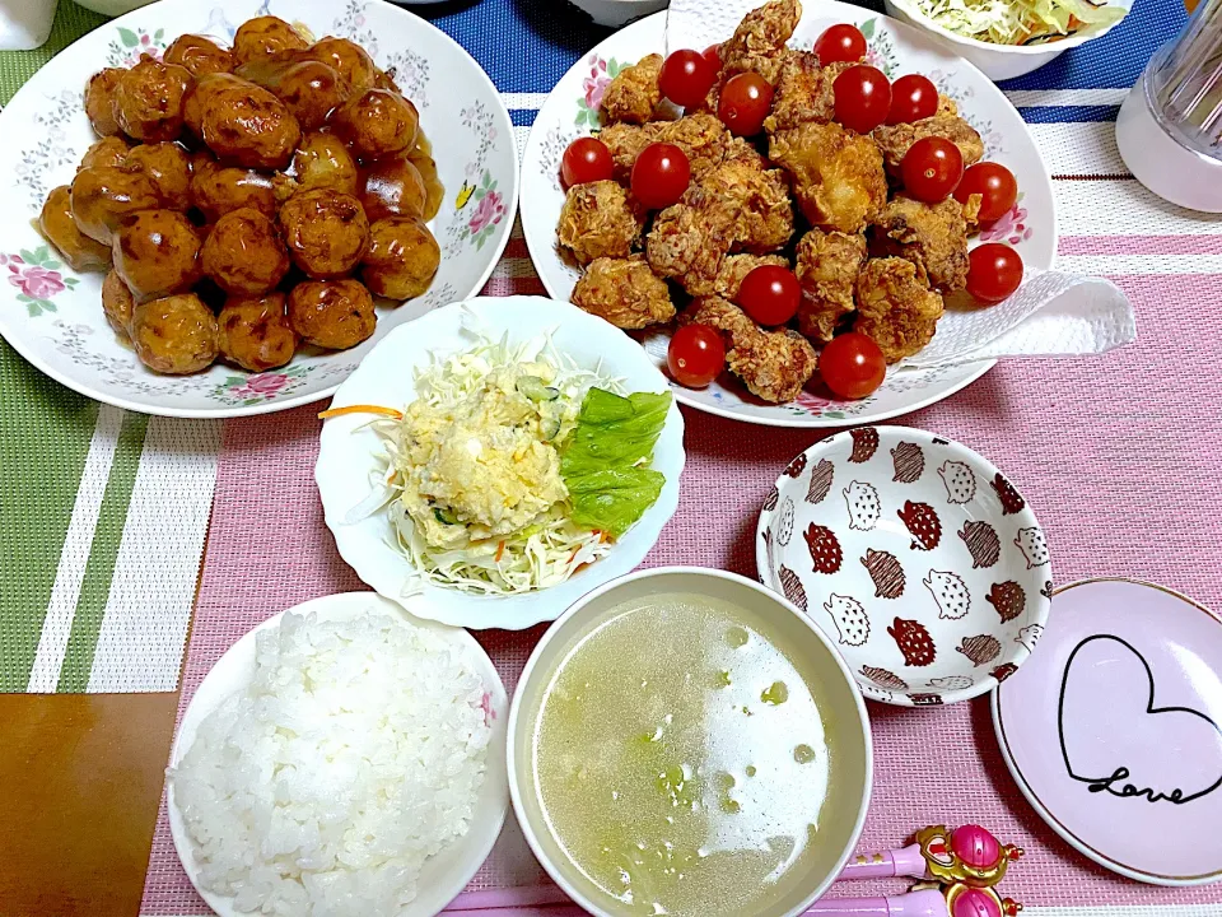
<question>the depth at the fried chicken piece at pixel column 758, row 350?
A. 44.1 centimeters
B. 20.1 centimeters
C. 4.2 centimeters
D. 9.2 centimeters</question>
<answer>A</answer>
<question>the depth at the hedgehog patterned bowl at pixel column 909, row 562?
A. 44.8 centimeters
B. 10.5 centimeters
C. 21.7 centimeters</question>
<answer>A</answer>
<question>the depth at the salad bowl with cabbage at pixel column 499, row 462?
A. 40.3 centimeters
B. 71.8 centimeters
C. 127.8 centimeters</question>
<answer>A</answer>
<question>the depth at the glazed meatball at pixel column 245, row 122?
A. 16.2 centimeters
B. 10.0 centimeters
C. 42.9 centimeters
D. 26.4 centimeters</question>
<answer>C</answer>
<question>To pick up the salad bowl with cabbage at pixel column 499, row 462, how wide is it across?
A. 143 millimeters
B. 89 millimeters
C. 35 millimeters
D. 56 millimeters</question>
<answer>A</answer>
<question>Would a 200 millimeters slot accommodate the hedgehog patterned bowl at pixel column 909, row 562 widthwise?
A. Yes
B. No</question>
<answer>A</answer>
